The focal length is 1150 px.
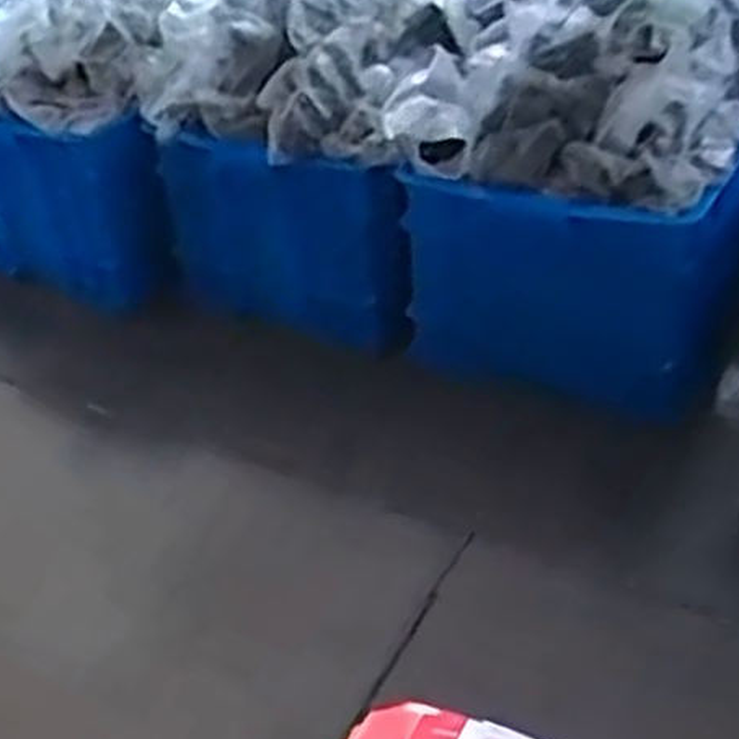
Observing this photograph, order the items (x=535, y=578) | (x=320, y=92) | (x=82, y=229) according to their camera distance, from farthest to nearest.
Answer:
(x=82, y=229) > (x=320, y=92) > (x=535, y=578)

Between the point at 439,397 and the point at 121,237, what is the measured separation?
0.502 m

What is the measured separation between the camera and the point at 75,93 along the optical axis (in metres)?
1.593

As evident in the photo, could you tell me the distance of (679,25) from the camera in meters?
1.327

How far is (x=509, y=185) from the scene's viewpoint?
1.329m

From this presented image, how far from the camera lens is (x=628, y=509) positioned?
1.536m

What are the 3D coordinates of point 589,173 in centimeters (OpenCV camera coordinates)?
(24.1, -21.5, 130.3)

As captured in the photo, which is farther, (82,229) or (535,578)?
(82,229)

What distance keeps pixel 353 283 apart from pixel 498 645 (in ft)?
1.624

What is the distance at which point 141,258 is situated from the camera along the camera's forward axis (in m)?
1.621

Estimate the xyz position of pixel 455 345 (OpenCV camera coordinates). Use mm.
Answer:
(109, -31, 1481)

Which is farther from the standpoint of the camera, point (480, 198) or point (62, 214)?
point (62, 214)

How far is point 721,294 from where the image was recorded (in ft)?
4.429

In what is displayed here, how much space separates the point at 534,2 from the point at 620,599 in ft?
2.285

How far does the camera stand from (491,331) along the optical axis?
1.453 m

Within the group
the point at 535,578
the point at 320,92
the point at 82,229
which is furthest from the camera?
the point at 82,229

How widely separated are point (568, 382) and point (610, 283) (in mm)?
157

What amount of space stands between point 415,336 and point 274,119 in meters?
0.324

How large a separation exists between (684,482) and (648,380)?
16.1cm

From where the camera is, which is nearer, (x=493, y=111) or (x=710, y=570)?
(x=493, y=111)

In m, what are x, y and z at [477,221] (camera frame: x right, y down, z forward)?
(0.123, -0.170, 1.350)

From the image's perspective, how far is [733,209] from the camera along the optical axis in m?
1.299

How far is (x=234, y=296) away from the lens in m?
1.574
